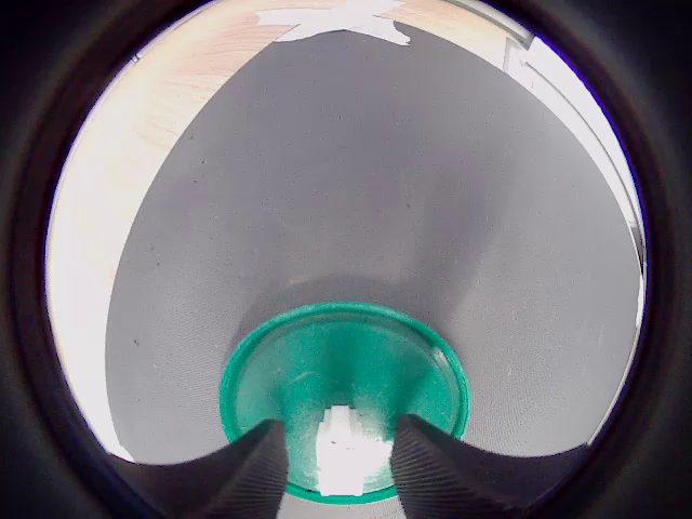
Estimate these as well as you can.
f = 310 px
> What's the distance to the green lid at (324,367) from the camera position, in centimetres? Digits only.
9.0
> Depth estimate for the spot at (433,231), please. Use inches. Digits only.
3.7
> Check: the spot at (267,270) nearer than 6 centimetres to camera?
Nope.
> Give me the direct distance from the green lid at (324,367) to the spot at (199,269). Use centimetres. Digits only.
5.4
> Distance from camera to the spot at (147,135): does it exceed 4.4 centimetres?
Yep.
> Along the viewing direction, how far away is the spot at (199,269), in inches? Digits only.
3.7
